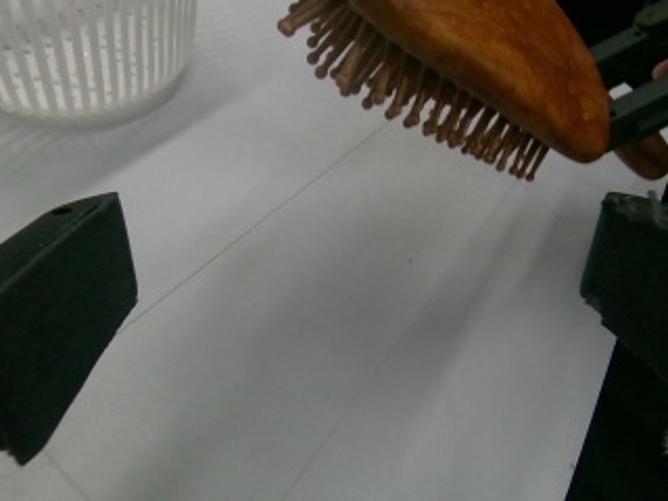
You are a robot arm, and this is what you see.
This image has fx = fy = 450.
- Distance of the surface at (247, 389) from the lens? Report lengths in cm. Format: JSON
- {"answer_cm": 18.9}
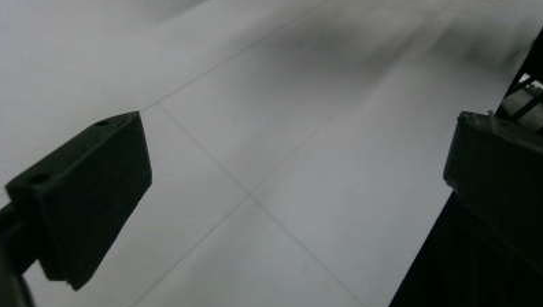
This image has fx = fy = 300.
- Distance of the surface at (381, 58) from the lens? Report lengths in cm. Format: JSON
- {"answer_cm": 28.4}
